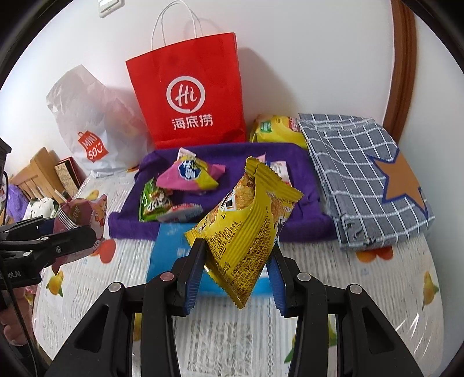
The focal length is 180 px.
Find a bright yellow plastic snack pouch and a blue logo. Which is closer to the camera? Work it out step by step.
Bright yellow plastic snack pouch: at (274, 128), depth ≈ 38.7 cm
Blue logo: at (189, 170), depth ≈ 28.4 cm
Comparison: 28.4 < 38.7
Closer to the camera: blue logo
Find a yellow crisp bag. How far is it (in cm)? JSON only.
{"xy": [240, 229], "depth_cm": 8.8}
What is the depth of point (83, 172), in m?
0.561
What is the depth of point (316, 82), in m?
0.359
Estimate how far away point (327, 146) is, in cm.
32.1
